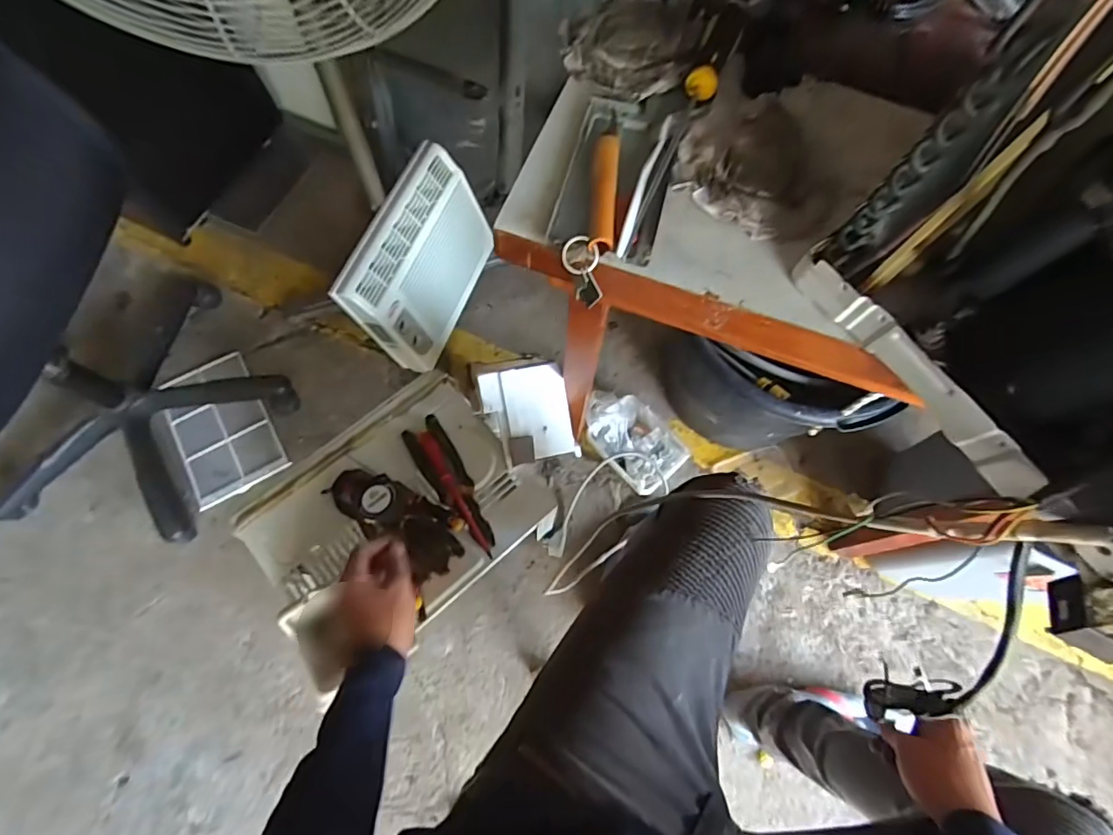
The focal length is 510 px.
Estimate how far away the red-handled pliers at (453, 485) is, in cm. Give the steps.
Edges: (417, 431), (492, 556)
Physical size across the view ≈ 23.2 cm
Size in pixels = sqrt((492 - 417)^2 + (556 - 431)^2) = 146 px
Distance = focal length * physical size / size in pixels = 510 * 23.2 / 146 = 81.0 cm
